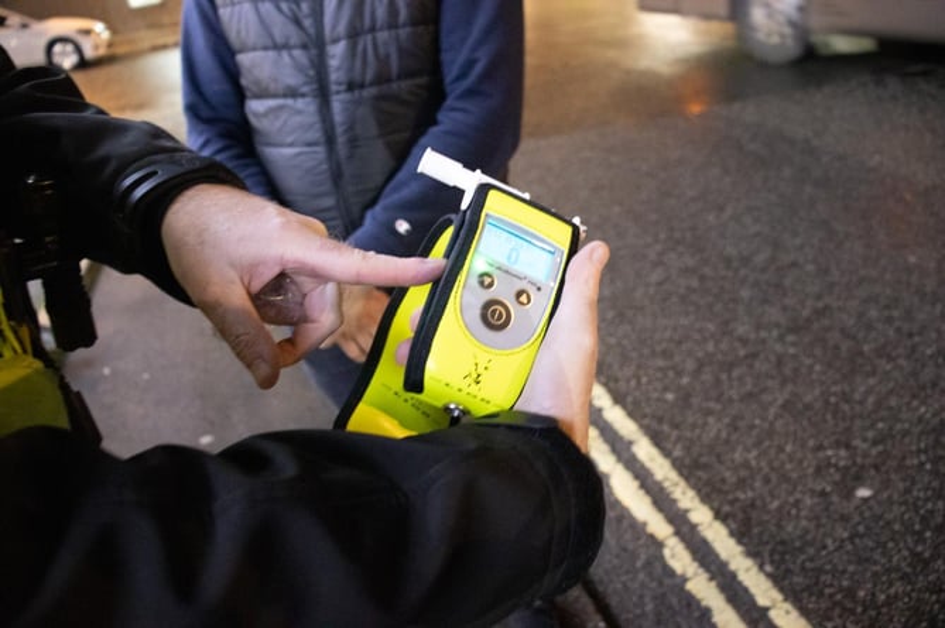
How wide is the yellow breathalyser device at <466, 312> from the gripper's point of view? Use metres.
0.085 metres
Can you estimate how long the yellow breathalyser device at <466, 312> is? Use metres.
0.158 metres
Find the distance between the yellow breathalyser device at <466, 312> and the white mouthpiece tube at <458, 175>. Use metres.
0.098 metres
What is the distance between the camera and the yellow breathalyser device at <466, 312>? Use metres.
0.645 metres
